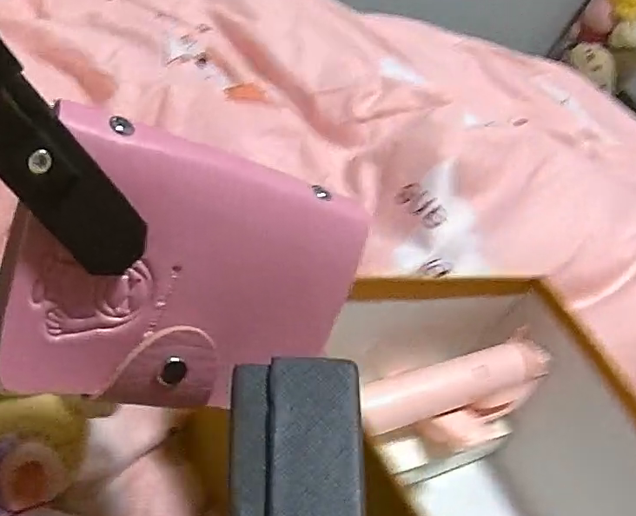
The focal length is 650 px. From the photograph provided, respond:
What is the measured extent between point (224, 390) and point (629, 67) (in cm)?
219.4

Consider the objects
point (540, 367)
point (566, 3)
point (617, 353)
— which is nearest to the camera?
point (540, 367)

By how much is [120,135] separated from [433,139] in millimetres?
404

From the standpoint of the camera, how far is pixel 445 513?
36.3cm

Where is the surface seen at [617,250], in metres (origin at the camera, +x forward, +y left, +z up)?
(0.533, -0.263, 0.016)

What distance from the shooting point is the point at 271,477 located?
0.13 meters

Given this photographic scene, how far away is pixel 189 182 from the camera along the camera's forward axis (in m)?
0.17

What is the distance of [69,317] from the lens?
0.536 ft

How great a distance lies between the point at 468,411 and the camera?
14.09 inches

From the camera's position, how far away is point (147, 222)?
0.17 meters

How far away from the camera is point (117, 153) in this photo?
0.15m

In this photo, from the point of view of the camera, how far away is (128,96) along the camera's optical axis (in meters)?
0.36

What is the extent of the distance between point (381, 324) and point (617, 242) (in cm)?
31.6

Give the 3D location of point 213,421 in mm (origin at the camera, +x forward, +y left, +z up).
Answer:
(294, 49, -76)

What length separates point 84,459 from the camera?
26.1 cm

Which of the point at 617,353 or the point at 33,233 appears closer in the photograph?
the point at 33,233

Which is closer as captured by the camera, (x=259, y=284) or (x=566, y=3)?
(x=259, y=284)

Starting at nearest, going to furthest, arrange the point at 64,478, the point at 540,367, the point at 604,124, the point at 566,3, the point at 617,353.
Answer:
the point at 64,478 → the point at 540,367 → the point at 617,353 → the point at 604,124 → the point at 566,3

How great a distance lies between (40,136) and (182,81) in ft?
1.01

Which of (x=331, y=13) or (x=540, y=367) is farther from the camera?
(x=331, y=13)

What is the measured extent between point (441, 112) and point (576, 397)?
0.931 ft

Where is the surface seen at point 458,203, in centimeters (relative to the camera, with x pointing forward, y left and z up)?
(51.4, -11.2, 4.6)

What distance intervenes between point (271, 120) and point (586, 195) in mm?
286
